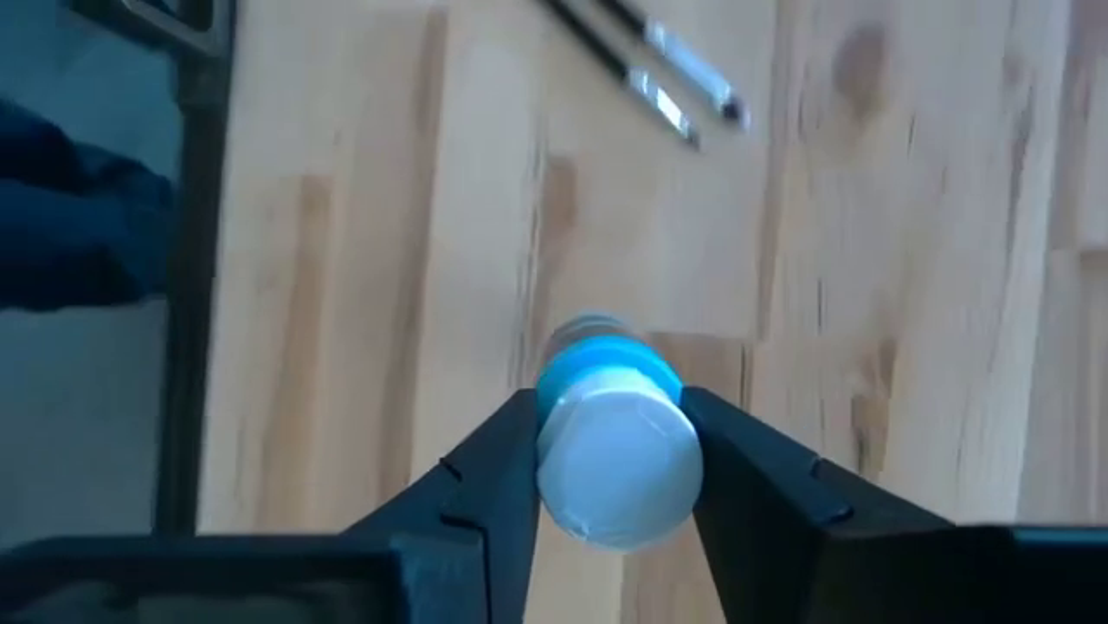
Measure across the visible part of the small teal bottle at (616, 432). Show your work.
True size: about 2.4 cm
Edge pixels: (540, 434), (697, 431)
Apparent size = sqrt((697 - 540)^2 + (434 - 431)^2) = 157 px
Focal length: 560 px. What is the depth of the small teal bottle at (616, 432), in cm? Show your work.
Depth = focal length * true size / apparent size = 560 * 2.4 / 157 = 8.6 cm
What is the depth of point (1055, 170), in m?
0.188
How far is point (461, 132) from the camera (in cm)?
22.1
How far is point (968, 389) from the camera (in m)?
0.192
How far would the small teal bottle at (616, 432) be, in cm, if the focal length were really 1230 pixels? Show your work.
Depth = focal length * true size / apparent size = 1230 * 2.4 / 157 = 18.8 cm
